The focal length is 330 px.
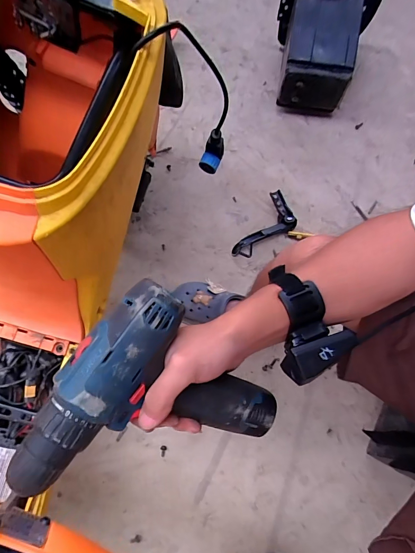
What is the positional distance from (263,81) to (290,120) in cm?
21.7

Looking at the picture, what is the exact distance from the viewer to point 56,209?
0.311 metres

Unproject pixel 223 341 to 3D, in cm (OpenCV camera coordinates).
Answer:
(1.3, 5.6, 27.1)

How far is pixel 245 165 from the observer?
107.3 cm

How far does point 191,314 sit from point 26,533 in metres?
0.589

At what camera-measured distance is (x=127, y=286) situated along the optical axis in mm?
899

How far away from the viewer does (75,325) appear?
21.08 inches

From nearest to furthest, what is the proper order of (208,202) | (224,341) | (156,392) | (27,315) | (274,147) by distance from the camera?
(156,392) → (224,341) → (27,315) → (208,202) → (274,147)

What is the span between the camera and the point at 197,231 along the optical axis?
961 mm

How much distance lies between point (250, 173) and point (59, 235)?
2.734 ft

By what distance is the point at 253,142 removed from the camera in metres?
1.135

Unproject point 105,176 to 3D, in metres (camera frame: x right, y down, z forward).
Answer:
(-0.104, -0.099, 0.338)

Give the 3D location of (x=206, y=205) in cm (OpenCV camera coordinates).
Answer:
(-0.6, -20.6, 100.6)

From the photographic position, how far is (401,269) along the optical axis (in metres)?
0.322

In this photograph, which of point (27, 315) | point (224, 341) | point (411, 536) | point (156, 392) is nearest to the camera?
point (156, 392)

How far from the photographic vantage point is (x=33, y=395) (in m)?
0.525

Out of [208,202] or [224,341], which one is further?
[208,202]

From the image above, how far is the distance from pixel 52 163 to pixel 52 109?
81mm

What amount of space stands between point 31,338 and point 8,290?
0.099 meters

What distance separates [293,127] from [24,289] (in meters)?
1.032

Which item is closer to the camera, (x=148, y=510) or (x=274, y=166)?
(x=148, y=510)

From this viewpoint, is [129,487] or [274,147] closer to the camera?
[129,487]

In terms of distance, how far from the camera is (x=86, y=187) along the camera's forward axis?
0.321 meters
